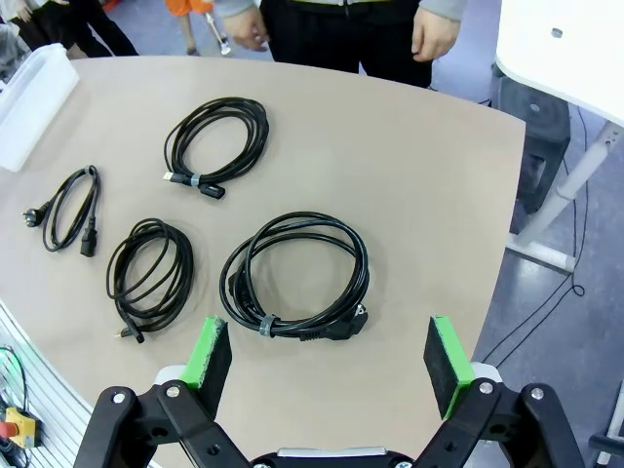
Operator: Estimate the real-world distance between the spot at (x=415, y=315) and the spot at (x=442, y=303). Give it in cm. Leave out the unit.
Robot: 3.1
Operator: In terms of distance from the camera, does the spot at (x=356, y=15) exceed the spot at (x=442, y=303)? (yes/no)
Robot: Yes
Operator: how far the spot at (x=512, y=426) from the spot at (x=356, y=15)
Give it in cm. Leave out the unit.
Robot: 67.5
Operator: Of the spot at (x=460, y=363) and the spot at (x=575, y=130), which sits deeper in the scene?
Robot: spot at (x=575, y=130)
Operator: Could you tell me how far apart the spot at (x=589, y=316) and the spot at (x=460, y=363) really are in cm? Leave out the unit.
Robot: 138.4
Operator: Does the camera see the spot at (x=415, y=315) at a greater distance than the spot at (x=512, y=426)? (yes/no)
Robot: Yes
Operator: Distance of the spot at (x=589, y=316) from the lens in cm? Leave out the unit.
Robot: 103.1
